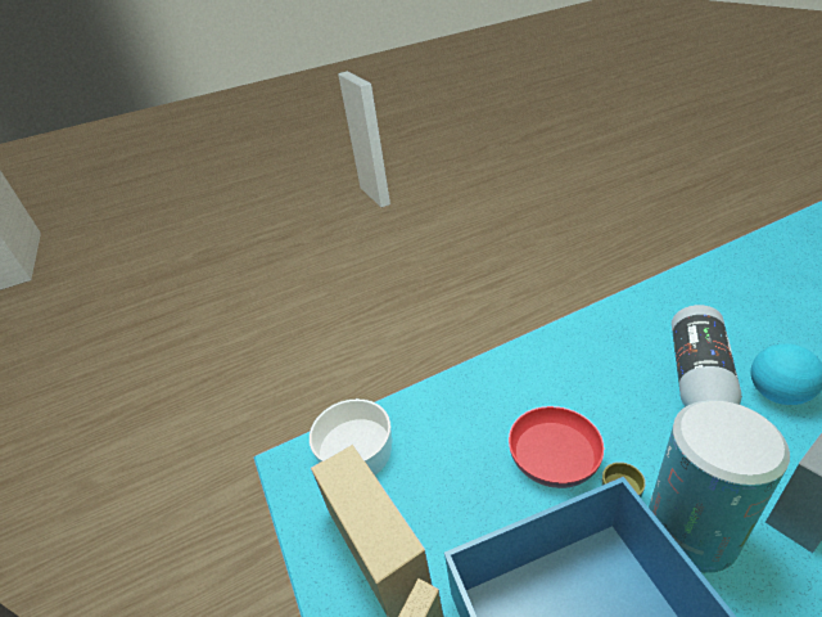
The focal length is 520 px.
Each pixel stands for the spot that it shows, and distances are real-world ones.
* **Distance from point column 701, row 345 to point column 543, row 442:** 18 cm
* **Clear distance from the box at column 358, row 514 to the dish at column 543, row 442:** 12 cm
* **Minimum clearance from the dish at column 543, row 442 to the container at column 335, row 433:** 11 cm
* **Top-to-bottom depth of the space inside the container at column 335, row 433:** 3 cm
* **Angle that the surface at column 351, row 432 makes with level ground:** 0 degrees
